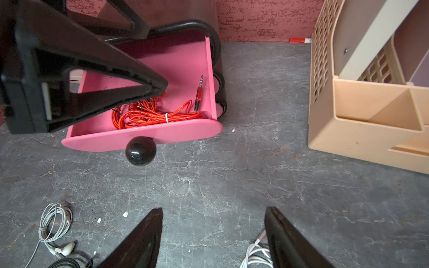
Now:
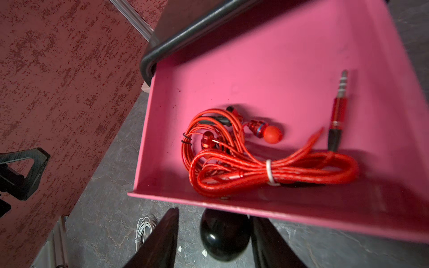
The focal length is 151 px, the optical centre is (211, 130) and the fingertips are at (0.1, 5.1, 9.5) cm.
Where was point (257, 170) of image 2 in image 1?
[160, 118]
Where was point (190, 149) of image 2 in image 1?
[119, 114]
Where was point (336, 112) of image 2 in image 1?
[198, 93]
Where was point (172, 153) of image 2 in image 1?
[101, 121]
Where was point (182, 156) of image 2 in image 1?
[114, 120]
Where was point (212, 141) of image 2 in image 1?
[138, 108]
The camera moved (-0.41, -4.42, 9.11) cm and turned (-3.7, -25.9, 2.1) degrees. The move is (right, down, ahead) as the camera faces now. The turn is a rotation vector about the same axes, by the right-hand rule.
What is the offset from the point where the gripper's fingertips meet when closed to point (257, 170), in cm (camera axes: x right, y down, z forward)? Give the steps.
In image 1: (160, 118)
Lens distortion: small, but non-square pixels can throw off triangulation
Estimated depth: about 8.6 cm
Right of the camera: about 2.6 cm
Down from the camera: about 2.1 cm
From the fingertips = (right, down, depth) - fingertips = (2.6, 2.1, 8.6) - (0.1, 5.1, 9.5) = (2.5, -3.0, -0.9) cm
Between the fingers? no
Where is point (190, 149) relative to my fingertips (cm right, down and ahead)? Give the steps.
In image 1: (119, 114)
Lens distortion: small, but non-square pixels can throw off triangulation
Estimated depth: about 14.0 cm
Right of the camera: about -1.9 cm
Down from the camera: about 1.6 cm
From the fingertips = (right, down, depth) - fingertips = (-1.9, 1.6, 14.0) - (0.1, 5.1, 9.5) = (-2.0, -3.5, 4.5) cm
Between the fingers? no
